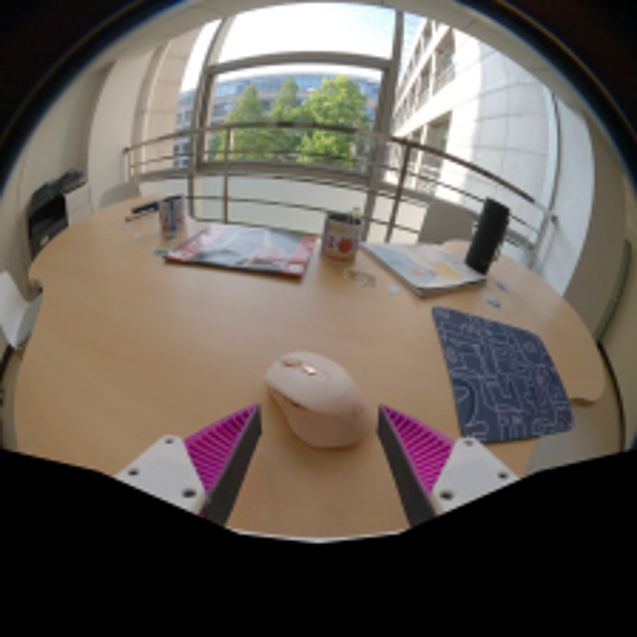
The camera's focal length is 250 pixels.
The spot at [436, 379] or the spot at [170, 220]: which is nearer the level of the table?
The spot at [436, 379]

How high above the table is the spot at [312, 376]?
37 mm

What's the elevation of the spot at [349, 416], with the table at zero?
30 mm

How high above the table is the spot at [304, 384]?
37 mm

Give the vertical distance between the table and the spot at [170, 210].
57 mm

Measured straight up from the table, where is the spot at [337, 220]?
83 mm

